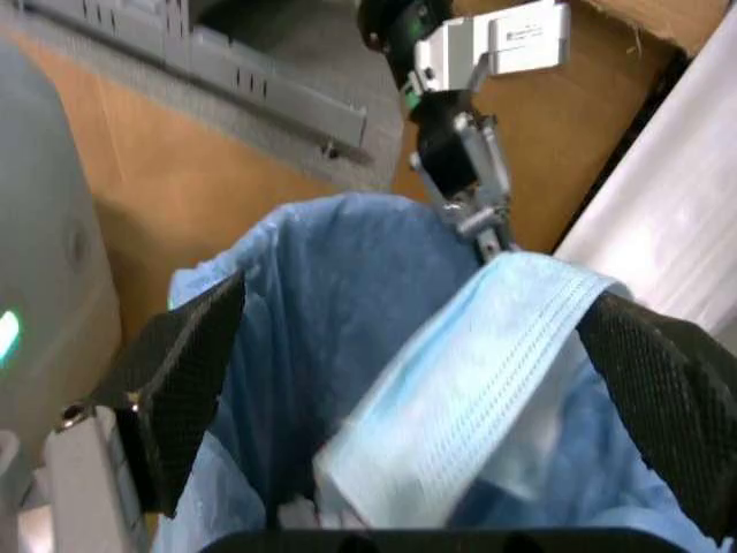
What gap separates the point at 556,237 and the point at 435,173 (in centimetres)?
59.2

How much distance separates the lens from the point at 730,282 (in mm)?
413

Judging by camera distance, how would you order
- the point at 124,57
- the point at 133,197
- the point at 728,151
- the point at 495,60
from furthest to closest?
the point at 124,57
the point at 133,197
the point at 728,151
the point at 495,60

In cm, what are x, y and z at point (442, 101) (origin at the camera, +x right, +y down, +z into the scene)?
(4.8, -8.2, 22.9)

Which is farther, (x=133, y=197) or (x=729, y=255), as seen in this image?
(x=133, y=197)

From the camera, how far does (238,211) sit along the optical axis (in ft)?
2.28

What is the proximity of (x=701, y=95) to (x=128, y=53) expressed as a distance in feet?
3.37

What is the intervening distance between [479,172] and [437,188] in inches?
1.07

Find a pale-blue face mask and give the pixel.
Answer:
(485, 391)

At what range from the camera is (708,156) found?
0.42 meters

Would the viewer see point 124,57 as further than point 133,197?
Yes

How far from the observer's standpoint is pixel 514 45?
21.8 cm

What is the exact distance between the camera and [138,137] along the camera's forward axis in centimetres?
73.3

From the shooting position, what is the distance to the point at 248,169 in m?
0.77

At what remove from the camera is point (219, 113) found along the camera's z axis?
846mm

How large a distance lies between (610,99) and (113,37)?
0.98 meters

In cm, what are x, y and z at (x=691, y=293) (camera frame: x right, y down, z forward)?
(39.1, 1.2, 44.2)

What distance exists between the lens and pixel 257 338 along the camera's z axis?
0.21 metres

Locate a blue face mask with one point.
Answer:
(461, 391)
